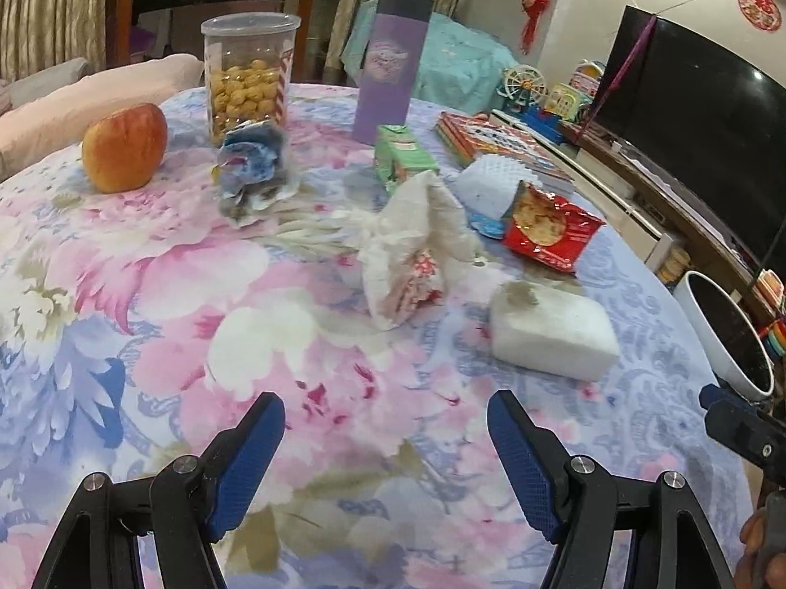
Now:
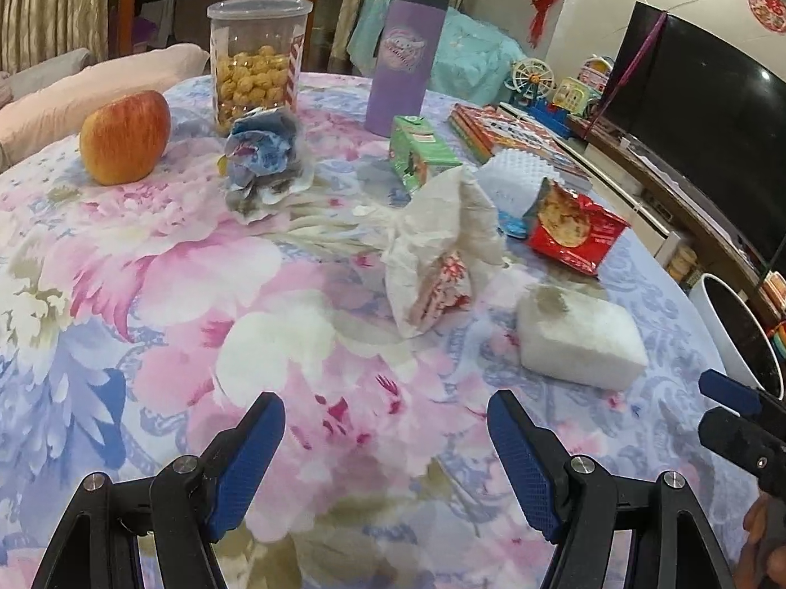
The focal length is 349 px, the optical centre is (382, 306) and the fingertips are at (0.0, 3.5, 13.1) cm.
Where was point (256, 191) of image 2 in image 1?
[247, 198]
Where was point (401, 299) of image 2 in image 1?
[375, 293]
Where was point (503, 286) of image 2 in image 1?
[478, 283]
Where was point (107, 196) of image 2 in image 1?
[108, 203]
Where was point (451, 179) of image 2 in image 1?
[418, 183]
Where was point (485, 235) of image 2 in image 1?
[454, 233]
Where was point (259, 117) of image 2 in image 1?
[248, 130]
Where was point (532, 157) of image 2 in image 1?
[511, 162]
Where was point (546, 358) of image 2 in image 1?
[517, 349]
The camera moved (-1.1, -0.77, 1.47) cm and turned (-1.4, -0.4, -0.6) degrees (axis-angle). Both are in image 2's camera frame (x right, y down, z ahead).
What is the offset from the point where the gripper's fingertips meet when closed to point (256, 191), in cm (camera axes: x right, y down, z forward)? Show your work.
Same point in image 1: (247, 198)
Lens distortion: small
Corrected for the turn = (247, 198) rotated by (1.4, 0.4, 0.6) degrees = (250, 187)
Disparity in x = 250 − 256 = -6 px, too small to triangulate
Depth ≈ 20.5 cm
Right of the camera ≈ -8.1 cm
Down from the camera ≈ -7.3 cm
From the fingertips = (right, down, depth) − fingertips = (-8.1, -7.3, 20.5) − (0.0, 3.5, 13.1) = (-8.1, -10.8, 7.4) cm
Would closing now pinch that exact spot? no
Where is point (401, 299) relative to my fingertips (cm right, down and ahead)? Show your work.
Same point in image 1: (375, 293)
Lens distortion: small
Corrected for the turn = (375, 293) rotated by (1.4, 0.4, 0.6) degrees = (378, 284)
Disparity in x = 378 − 401 = -23 px
Pixels from centre = 378 − 382 = -4 px
Depth = (focal length × move right − pixels from centre × move ahead) / disparity = (349 × (-1.1) − (-4) × 1.47) / (-23) = (-383.9 − (-5.88)) / (-23) = -378.02 / (-23) = 16.4 cm
Right of the camera = (x − centre x) × depth / focal length = (401 − 382) × 16.4 / 349 = 0.9 cm
Down from the camera = (y − centre y) × depth / focal length = (299 − 306) × 16.4 / 349 = -0.3 cm
From the fingertips = (right, down, depth) − fingertips = (0.9, -0.3, 16.4) − (0.0, 3.5, 13.1) = (0.9, -3.8, 3.3) cm
Would closing now pinch that exact spot? no
